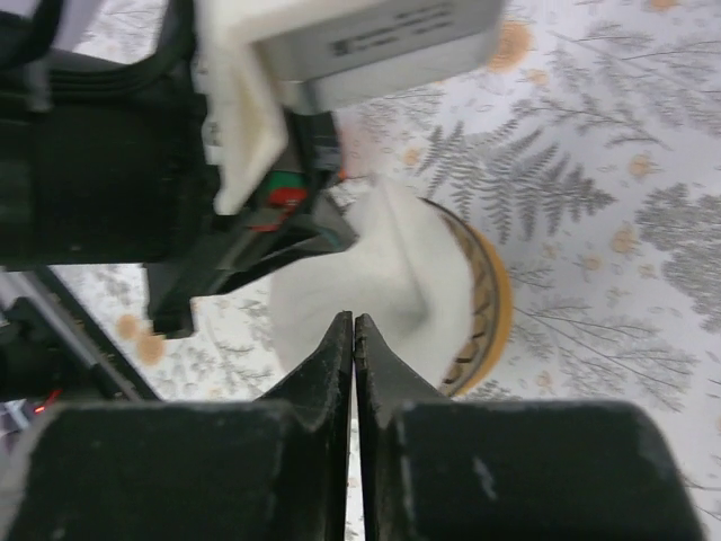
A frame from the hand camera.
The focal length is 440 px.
What is the Euclidean distance between the spot at (522, 264) and the spot at (196, 144)?
Options: 57 cm | 30 cm
-> 30 cm
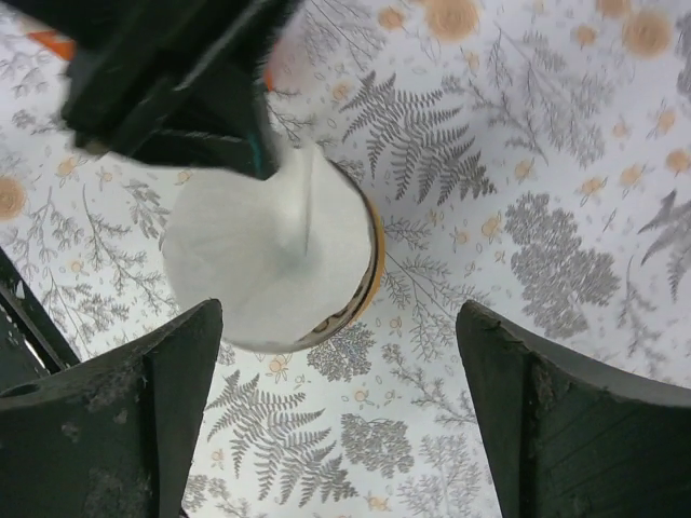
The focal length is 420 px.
What is the Euclidean distance between the spot at (267, 57) and the spot at (104, 180)?
Options: 16 cm | 32 cm | 8 cm | 4 cm
-> 32 cm
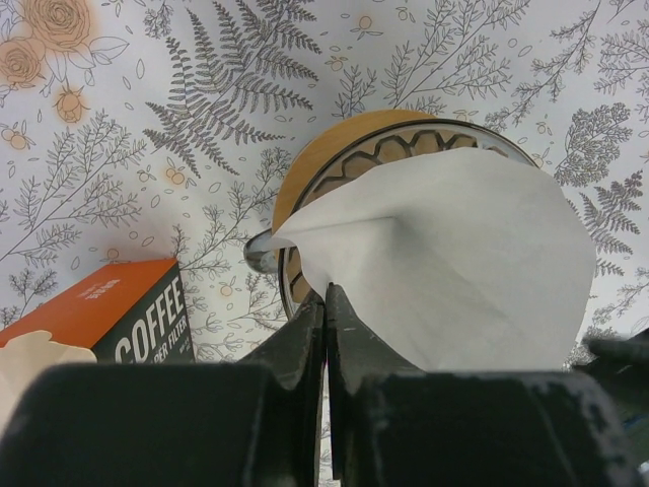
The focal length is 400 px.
What is the Euclidean distance between the spot at (20, 334) and the spot at (517, 107)?
Options: 34 cm | 65 cm
-> 34 cm
